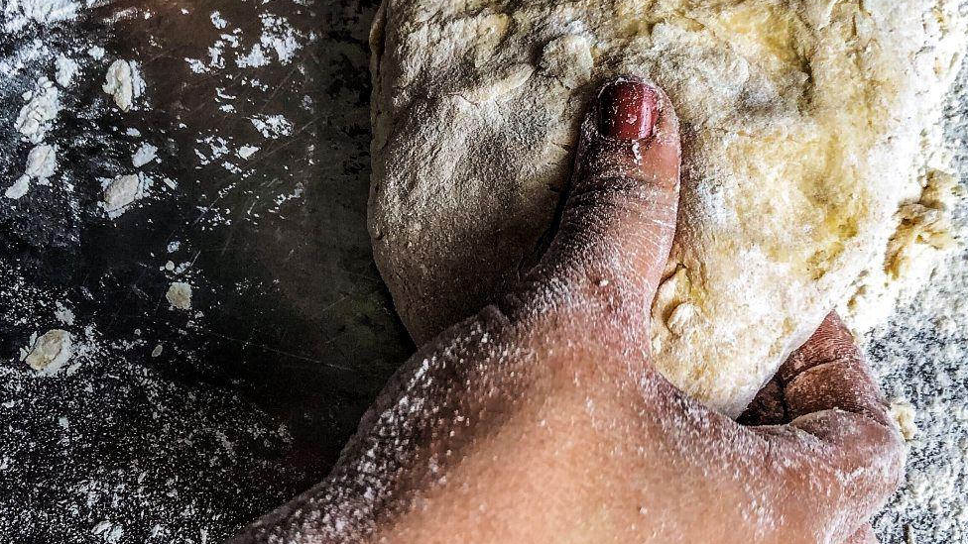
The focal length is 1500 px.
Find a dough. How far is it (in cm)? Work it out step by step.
Position in the image: (699, 28)
Edges: (374, 28), (917, 119)
Size in the image = √((917 − 374)² + (119 − 28)²) = 551 px
Real size ≈ 14.5 cm
Distance from the camera = focal length × real size / size in the image = 1500 × 14.5 / 551 = 39.5 cm
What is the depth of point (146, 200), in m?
0.48
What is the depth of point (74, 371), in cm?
48.0
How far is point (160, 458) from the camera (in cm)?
47.4
